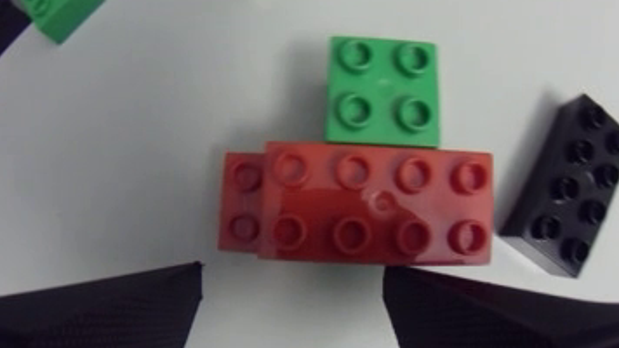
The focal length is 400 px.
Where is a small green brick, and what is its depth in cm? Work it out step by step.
Location: (385, 105)
Edge pixels: (329, 88), (437, 94)
Span in pixels = √((437 − 329)² + (94 − 88)²) = 108 px
Actual span ≈ 3.0 cm
Distance from the camera = focal length × actual span ÷ span in pixels = 400 × 3.0 ÷ 108 = 11.1 cm
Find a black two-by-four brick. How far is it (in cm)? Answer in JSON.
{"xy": [553, 223], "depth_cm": 11.4}
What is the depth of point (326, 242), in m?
0.10
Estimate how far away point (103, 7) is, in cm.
15.9
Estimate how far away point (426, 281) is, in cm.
8.5
